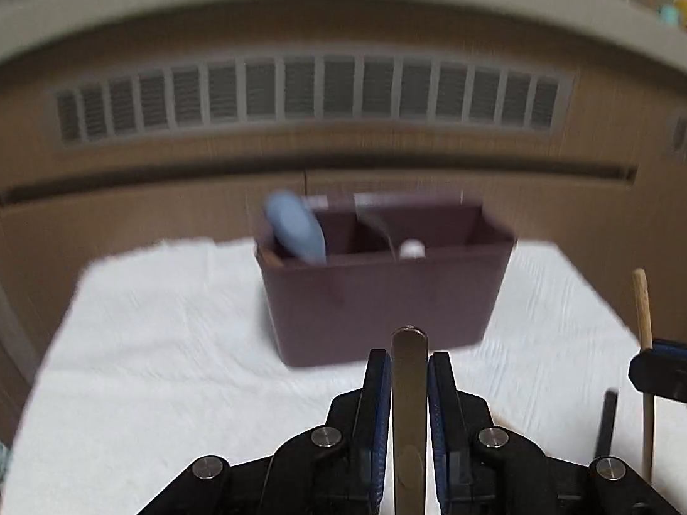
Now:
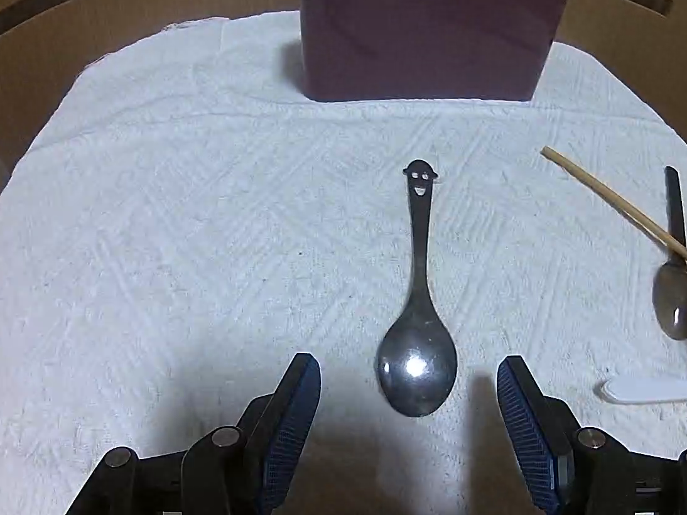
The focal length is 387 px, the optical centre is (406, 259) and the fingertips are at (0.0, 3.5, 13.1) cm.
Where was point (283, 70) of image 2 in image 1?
[263, 322]
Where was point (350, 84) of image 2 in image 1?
[317, 347]
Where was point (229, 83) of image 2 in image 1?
[217, 335]
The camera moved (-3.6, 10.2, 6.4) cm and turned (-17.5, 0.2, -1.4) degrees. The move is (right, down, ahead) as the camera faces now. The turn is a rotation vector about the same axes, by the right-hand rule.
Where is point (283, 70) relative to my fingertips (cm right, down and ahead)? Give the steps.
Match in image 1: (263, 322)
Lens distortion: too large to triangulate
Estimated depth ≈ 26.8 cm
Right of the camera ≈ -9.7 cm
Down from the camera ≈ -14.9 cm
Offset = (right, down, depth) - fingertips = (-9.7, -14.9, 26.8) - (0.0, 3.5, 13.1) = (-9.7, -18.4, 13.7) cm
If I closed now, would that point be between the fingertips? no
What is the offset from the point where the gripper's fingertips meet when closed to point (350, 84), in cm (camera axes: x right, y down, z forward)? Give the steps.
Match in image 1: (317, 347)
Lens distortion: too large to triangulate
Estimated depth ≈ 23.8 cm
Right of the camera ≈ -3.8 cm
Down from the camera ≈ -11.7 cm
Offset = (right, down, depth) - fingertips = (-3.8, -11.7, 23.8) - (0.0, 3.5, 13.1) = (-3.8, -15.2, 10.7) cm
If I closed now, would that point be between the fingertips? no
